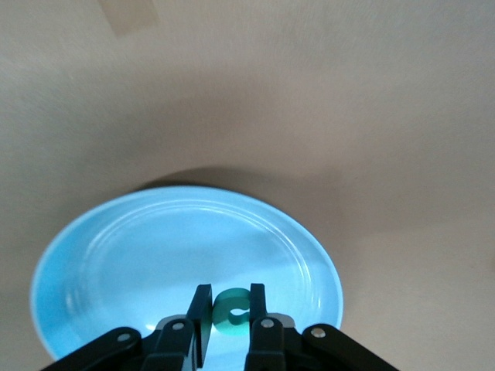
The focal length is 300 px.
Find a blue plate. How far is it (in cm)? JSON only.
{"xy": [128, 264], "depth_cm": 19.4}
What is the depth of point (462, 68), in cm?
16.0
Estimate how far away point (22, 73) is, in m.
0.149
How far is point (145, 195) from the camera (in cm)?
16.4
